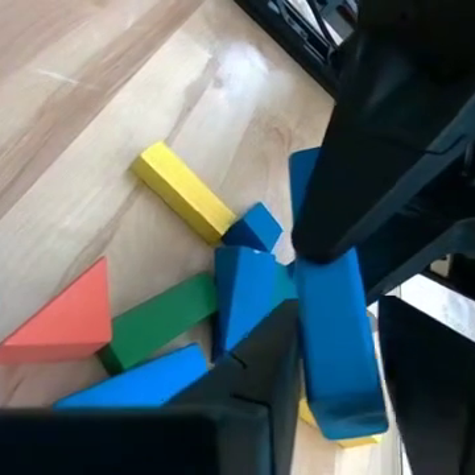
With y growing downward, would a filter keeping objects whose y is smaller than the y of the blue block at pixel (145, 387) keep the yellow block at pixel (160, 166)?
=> yes
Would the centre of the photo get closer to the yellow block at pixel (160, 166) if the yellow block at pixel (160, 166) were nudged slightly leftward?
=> no
